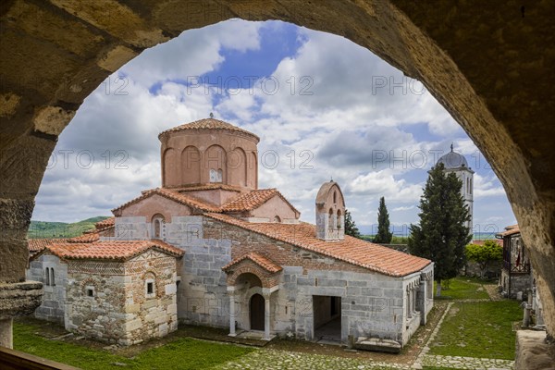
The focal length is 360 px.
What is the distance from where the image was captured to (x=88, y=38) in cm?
154

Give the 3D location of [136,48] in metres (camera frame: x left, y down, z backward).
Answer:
(0.67, -0.65, -1.73)

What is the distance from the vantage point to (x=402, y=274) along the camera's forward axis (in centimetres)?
1002

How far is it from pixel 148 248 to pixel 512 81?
11292mm

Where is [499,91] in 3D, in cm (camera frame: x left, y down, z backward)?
(-48, -20, -79)

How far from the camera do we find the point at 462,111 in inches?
41.6

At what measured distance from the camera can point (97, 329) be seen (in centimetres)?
1048

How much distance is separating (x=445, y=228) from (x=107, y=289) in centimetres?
1535

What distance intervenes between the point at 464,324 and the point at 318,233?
5.81 m

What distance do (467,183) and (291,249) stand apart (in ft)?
94.1

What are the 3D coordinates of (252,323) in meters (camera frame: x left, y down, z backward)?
(0.81, 4.57, -12.04)

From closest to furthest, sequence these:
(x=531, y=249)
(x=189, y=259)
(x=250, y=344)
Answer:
(x=531, y=249), (x=250, y=344), (x=189, y=259)

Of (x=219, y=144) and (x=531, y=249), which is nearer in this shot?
(x=531, y=249)

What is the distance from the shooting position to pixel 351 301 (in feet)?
33.8

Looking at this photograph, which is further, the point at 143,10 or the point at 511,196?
the point at 143,10

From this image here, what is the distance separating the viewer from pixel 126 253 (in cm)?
1032

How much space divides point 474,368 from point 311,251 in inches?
189

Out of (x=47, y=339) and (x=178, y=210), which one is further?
(x=178, y=210)

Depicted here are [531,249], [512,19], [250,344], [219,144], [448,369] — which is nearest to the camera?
[512,19]

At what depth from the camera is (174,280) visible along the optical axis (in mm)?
11867

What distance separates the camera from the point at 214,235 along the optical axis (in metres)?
12.2

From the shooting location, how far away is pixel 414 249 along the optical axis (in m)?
18.4

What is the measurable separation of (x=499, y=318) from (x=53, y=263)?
15966 mm
